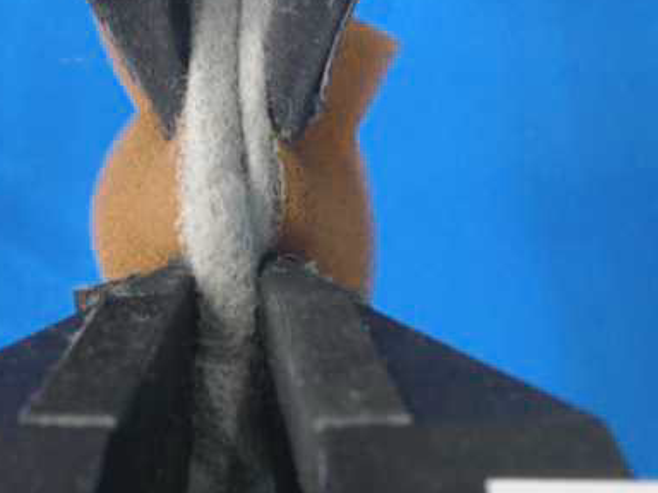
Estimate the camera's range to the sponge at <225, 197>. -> Around 151 mm
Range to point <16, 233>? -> Around 340 mm
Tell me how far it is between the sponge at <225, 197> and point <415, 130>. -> Around 217 mm
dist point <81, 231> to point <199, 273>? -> Around 203 mm
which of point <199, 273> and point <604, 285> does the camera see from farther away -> Point <604, 285>
